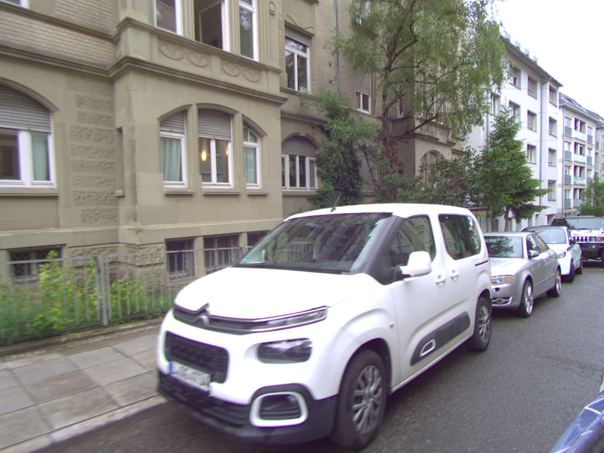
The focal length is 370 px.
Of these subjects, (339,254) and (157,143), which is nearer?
(339,254)

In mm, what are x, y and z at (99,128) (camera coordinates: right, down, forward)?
(-4417, -2055, 8067)

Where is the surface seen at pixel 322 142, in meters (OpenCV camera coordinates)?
(0.69, -2.71, 12.63)

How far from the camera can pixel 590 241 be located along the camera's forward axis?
14078 millimetres

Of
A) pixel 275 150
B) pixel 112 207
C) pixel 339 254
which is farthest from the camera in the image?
pixel 275 150

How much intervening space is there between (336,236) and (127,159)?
5335 mm

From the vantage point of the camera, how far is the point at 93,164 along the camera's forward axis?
7.98 metres

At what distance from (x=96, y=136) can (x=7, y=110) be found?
1.55 m

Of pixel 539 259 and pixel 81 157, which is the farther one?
pixel 81 157

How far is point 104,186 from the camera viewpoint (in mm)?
8155

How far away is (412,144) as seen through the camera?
44.8 feet

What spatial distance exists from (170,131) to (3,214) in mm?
3574

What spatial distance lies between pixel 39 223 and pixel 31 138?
5.49 feet

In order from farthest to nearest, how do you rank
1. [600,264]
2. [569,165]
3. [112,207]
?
1. [569,165]
2. [600,264]
3. [112,207]

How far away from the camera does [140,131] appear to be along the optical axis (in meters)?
7.72

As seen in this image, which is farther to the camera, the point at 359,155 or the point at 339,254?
the point at 359,155

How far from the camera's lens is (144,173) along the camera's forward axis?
7817 mm

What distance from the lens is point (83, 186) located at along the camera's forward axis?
788 cm

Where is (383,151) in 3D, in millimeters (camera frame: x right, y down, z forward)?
(3026, -2684, 13935)

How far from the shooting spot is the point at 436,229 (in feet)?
12.6

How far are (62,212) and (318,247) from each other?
581 centimetres

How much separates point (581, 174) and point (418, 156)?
43.8 metres

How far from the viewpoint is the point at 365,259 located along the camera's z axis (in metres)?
5.37
